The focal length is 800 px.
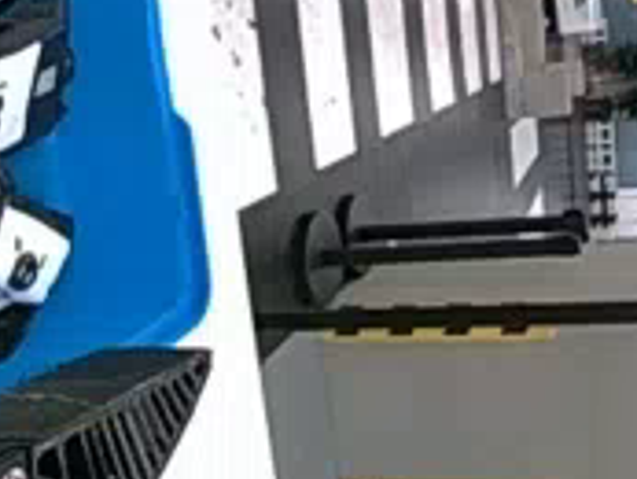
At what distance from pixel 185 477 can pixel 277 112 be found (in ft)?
6.575

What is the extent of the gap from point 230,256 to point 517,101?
264.03 inches

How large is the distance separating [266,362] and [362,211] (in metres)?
0.958

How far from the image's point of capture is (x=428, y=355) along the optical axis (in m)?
2.664

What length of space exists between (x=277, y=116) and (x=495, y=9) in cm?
429.9

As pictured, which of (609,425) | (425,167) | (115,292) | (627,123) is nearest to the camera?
(115,292)

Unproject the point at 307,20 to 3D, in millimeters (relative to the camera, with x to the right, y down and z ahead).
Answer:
(-35, -759, 2763)

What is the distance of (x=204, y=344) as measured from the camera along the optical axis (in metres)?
0.641

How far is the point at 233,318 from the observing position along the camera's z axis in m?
0.679

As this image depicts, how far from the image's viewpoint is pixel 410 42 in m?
3.887

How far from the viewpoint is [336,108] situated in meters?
2.994

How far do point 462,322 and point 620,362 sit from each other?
91.7 cm

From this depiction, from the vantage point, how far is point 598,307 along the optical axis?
1.655m

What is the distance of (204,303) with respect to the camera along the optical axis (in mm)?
494

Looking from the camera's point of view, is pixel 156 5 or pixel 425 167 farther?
pixel 425 167

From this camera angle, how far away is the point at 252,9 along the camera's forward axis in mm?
2389

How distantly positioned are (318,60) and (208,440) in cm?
234.4

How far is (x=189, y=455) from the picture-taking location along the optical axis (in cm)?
62.2

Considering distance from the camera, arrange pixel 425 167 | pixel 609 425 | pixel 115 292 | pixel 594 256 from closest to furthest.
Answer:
1. pixel 115 292
2. pixel 609 425
3. pixel 594 256
4. pixel 425 167

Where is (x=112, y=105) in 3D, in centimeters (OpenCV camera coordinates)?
(-11.2, -7.7, 47.3)

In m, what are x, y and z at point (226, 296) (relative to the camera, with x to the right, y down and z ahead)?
(-0.069, 0.044, 0.671)

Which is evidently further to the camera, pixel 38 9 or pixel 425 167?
pixel 425 167

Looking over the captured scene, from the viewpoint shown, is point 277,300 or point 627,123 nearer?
point 277,300
